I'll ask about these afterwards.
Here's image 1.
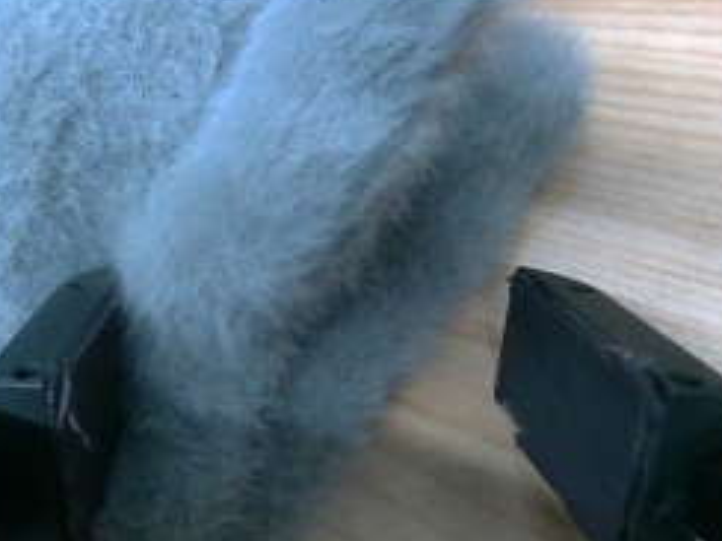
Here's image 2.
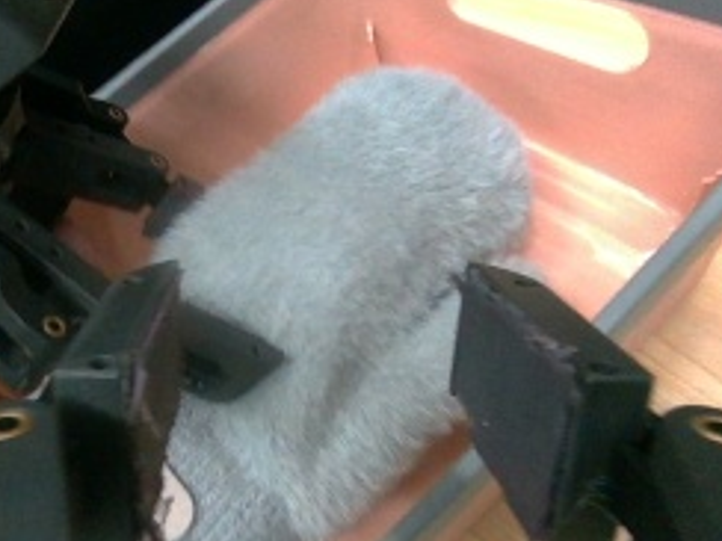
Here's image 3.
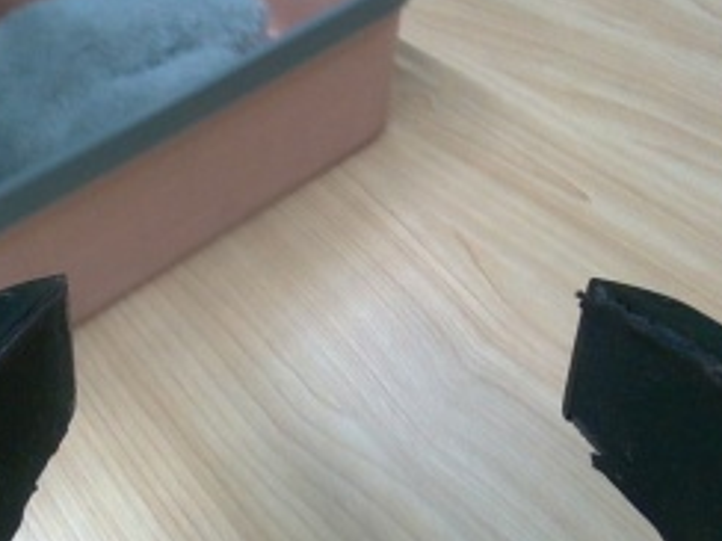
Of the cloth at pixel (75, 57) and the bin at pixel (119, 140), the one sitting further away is the cloth.
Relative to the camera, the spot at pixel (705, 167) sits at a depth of 0.323 m.
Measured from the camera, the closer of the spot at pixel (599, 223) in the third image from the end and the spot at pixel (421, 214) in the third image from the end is the spot at pixel (421, 214) in the third image from the end.
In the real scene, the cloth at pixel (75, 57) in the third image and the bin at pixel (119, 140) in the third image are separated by 0.091 m, point to point.
